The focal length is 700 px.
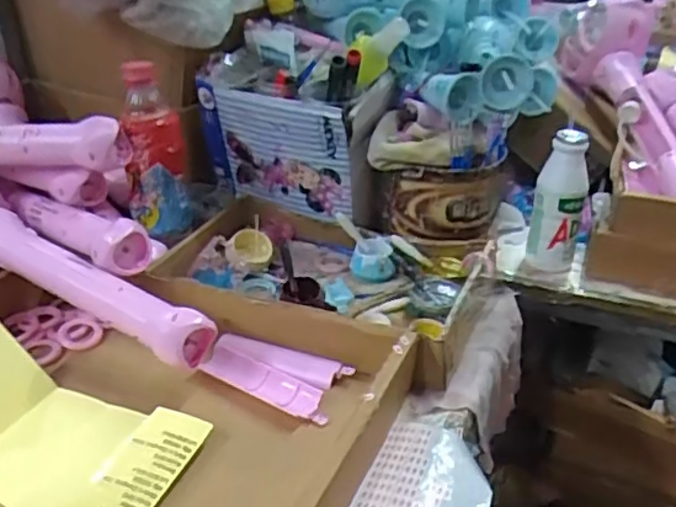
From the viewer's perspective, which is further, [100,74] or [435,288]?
[100,74]

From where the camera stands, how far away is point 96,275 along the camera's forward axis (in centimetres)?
58.0

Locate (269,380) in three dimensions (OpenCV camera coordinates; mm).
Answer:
(-55, 103, 562)

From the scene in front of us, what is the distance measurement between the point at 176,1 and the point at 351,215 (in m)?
0.27

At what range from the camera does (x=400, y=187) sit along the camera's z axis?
28.59 inches

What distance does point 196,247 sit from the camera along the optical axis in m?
0.69

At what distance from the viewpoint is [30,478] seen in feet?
1.57

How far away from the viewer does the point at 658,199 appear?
67.7 cm

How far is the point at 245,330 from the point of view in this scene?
2.029 feet

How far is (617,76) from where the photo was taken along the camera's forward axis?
82.9 centimetres

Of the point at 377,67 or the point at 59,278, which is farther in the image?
the point at 377,67

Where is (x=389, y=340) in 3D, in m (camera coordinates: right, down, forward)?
(0.042, 0.071, 0.567)

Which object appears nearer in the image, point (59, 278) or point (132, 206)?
point (59, 278)

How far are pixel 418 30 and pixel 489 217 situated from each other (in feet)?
0.69

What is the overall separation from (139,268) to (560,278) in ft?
1.41

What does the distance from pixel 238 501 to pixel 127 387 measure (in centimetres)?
15.6

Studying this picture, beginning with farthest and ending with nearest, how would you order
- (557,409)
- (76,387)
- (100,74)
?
(557,409), (100,74), (76,387)

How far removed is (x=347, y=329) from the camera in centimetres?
57.8

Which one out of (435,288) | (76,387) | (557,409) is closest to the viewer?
(76,387)

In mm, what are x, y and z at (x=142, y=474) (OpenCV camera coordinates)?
(-132, 149, 469)

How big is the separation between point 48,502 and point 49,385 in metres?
0.13

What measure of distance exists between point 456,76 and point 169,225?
12.72 inches

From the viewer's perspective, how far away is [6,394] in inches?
21.28
